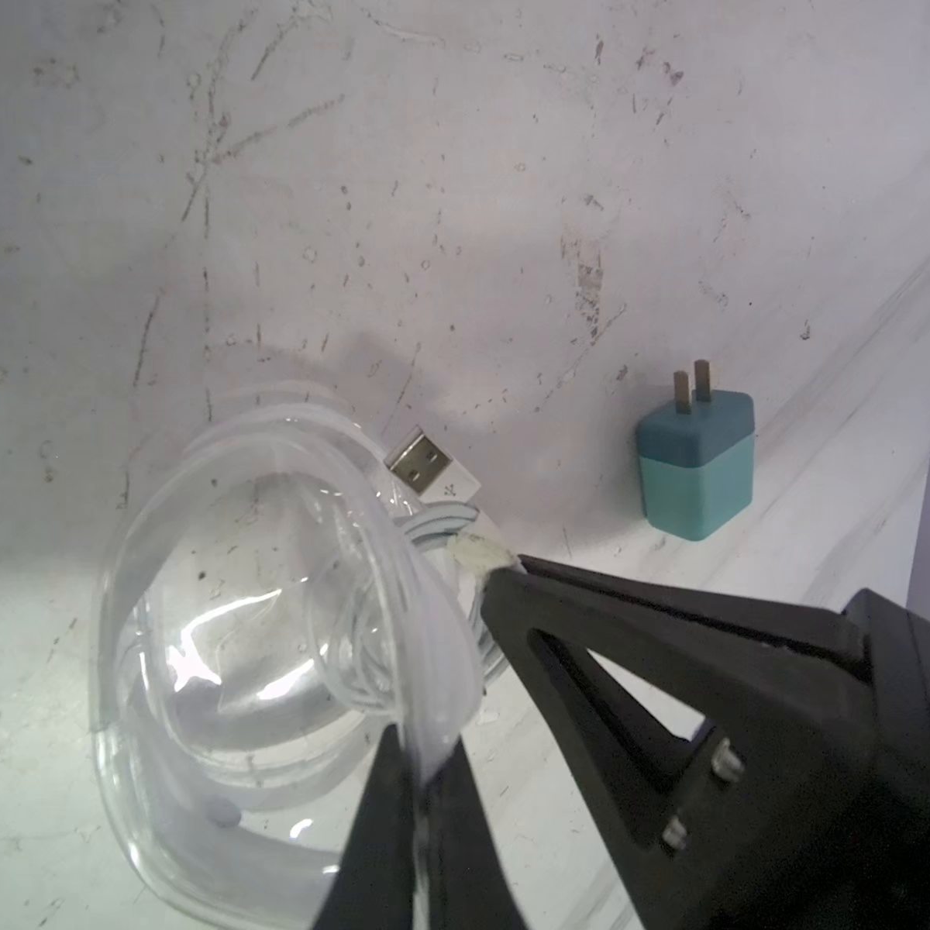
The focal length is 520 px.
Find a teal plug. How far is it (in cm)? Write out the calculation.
Position in the image: (694, 440)
Opposite edges: (638, 450), (752, 450)
Size in pixels = 752 − 638 = 114 px
True size ≈ 4.3 cm
Depth = focal length × true size ÷ size in pixels = 520 × 4.3 ÷ 114 = 19.6 cm
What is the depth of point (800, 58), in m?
0.224
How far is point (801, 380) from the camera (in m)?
0.272
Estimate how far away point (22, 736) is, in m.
0.123
